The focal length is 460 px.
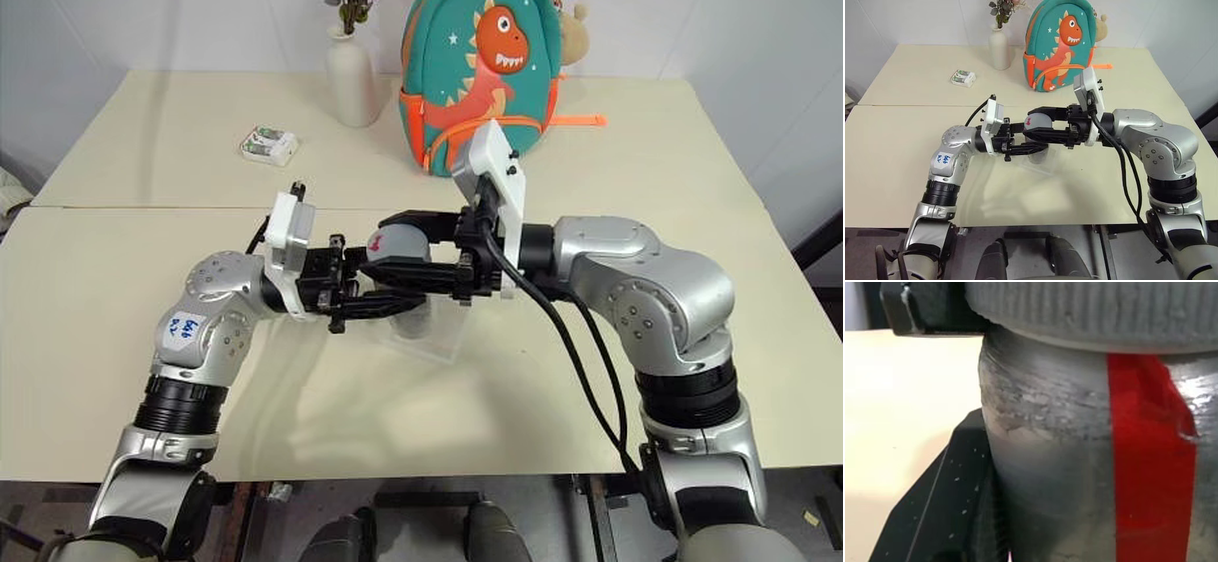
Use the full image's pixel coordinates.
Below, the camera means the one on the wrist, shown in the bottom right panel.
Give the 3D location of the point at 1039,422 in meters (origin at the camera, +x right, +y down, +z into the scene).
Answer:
(0.001, 0.000, 0.059)

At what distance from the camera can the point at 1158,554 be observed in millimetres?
63

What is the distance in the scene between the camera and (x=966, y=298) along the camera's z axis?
6.4cm

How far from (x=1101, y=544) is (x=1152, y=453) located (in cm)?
1.6

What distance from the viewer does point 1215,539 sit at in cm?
6.2

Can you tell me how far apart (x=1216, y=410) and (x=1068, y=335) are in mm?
21

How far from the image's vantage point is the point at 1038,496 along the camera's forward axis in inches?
2.53

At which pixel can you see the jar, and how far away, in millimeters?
[1131,490], 58 millimeters

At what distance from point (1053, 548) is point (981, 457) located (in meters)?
0.02

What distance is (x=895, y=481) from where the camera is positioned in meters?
0.34

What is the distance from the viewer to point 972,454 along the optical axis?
0.07 meters

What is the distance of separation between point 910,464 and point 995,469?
301 mm

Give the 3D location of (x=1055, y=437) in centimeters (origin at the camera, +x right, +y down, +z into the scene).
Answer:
(0.3, 0.2, 5.9)

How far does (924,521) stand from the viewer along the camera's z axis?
0.07 meters

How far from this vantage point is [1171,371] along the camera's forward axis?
5.4 cm
